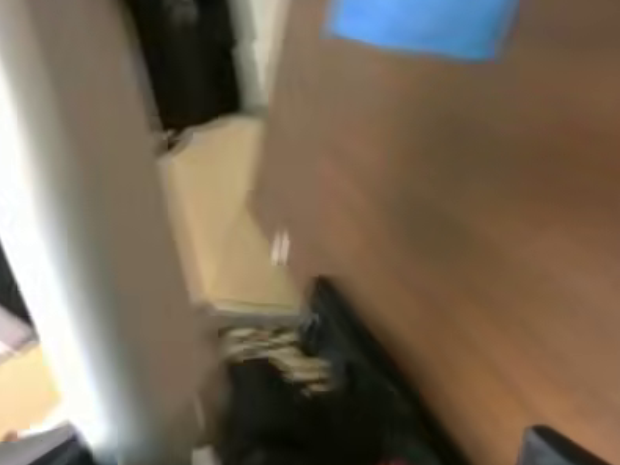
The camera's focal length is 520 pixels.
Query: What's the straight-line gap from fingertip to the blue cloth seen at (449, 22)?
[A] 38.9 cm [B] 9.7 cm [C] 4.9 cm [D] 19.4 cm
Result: A
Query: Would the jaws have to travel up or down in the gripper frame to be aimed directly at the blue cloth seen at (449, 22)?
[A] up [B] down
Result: A
